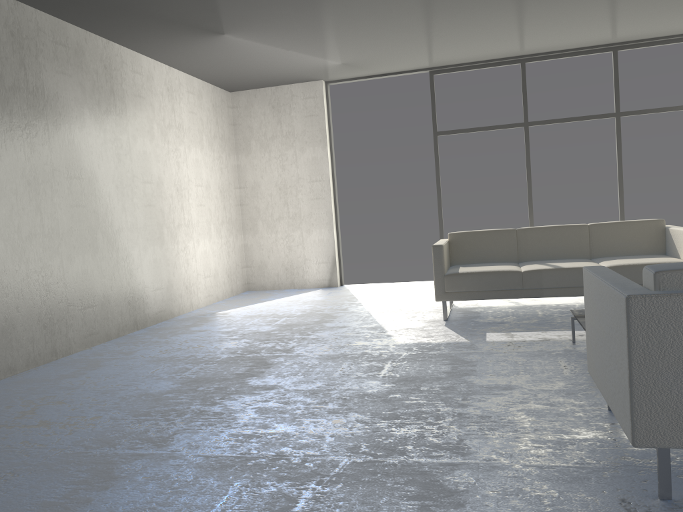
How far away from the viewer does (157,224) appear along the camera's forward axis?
5579 millimetres

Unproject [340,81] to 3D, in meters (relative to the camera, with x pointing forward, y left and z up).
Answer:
(7.13, 0.01, 2.10)

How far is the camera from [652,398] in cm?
165

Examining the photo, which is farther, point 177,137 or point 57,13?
point 177,137

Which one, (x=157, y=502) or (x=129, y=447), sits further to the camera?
(x=129, y=447)

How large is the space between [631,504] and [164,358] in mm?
3085

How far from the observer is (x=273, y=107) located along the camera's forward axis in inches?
285

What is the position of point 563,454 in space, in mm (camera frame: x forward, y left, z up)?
(2032, -762, -682)

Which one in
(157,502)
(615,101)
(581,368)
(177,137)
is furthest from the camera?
(615,101)

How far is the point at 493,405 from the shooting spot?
2.58m

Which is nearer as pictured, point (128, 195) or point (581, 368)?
point (581, 368)

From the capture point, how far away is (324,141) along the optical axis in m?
7.13

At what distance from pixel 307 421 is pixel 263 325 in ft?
8.23

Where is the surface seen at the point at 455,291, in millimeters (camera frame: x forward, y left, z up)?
(4533, -877, -273)

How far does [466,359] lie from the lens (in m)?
3.39

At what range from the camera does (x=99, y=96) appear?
485 cm

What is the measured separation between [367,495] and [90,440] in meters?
1.34

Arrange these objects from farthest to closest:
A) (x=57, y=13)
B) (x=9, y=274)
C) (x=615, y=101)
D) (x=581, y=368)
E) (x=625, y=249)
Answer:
(x=615, y=101), (x=625, y=249), (x=57, y=13), (x=9, y=274), (x=581, y=368)

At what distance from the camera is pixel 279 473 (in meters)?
2.05

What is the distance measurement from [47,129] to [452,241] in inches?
129

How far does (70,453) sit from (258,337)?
2.17 metres

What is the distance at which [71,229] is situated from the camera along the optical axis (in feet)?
14.5

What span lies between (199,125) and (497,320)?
155 inches
